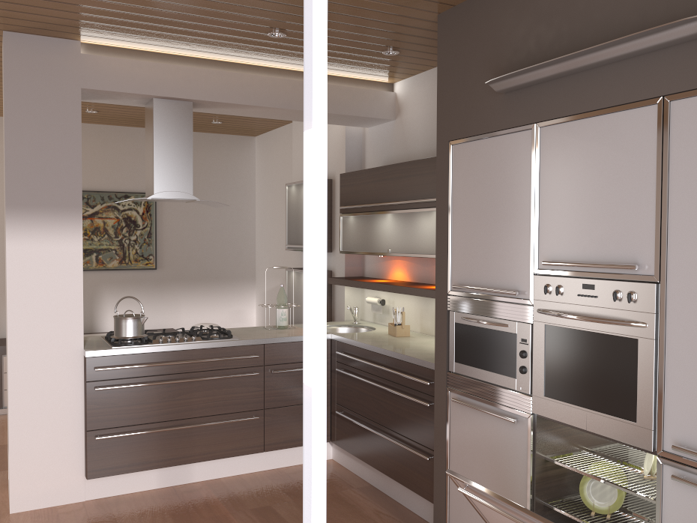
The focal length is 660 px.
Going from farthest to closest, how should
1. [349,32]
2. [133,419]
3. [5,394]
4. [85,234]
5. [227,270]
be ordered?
[227,270]
[85,234]
[5,394]
[133,419]
[349,32]

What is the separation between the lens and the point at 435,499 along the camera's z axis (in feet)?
11.3

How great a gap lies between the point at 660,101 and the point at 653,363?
2.94 ft

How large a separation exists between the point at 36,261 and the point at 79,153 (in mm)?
668

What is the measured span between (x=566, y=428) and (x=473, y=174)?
1.22 m

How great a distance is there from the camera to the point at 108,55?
3.94 metres

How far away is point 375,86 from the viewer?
481cm

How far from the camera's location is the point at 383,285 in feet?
14.6

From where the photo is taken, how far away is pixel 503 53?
2.95m

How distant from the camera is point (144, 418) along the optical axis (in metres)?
4.00

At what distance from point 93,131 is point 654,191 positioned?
18.8 ft

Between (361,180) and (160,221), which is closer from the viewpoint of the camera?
(361,180)

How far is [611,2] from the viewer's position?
2.44m

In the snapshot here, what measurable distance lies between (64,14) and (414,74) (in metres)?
2.27

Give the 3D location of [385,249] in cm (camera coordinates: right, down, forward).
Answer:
(25, -8, 442)

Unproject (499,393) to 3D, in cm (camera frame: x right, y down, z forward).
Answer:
(68, 60, 301)

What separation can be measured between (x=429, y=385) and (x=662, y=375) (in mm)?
1453

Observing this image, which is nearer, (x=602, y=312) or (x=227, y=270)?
(x=602, y=312)

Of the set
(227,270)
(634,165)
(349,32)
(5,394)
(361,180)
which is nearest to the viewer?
(634,165)

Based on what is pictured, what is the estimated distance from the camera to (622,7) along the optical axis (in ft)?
7.86

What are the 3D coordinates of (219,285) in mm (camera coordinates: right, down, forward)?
(-1415, 268, 7304)

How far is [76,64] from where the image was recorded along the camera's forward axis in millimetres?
3831

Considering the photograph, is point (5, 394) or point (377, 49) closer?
point (377, 49)
